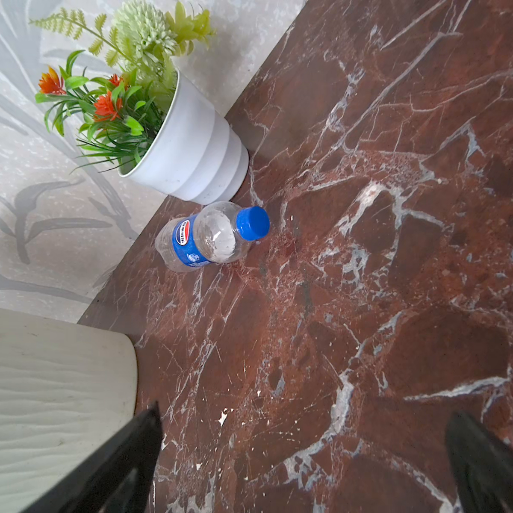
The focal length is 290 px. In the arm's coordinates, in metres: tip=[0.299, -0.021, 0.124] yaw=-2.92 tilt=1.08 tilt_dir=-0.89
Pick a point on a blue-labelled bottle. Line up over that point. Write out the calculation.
Blue-labelled bottle: at (210, 237)
Spot straight below the gripper: (417, 414)
Error right in the image ≈ -0.161 m
Error up in the image ≈ 0.149 m
Image right, in the arm's axes = (cos(yaw), sin(yaw)) = (cos(-2.92), sin(-2.92)) = (-0.976, -0.220)
Image up, in the arm's axes = (-sin(yaw), cos(yaw)) = (0.220, -0.976)
Move = error right × image right + error up × image up = -0.161 × (-0.976, -0.220) + 0.149 × (0.220, -0.976) = (0.190, -0.110) m
New position = tip + move = (0.299, -0.021) + (0.190, -0.110) = (0.489, -0.131) m
Length of the move = √(0.190² + (-0.110)²) = 0.220 m
Lined up already (within 0.02 m)? 0.220 ≥ 0.02, so no
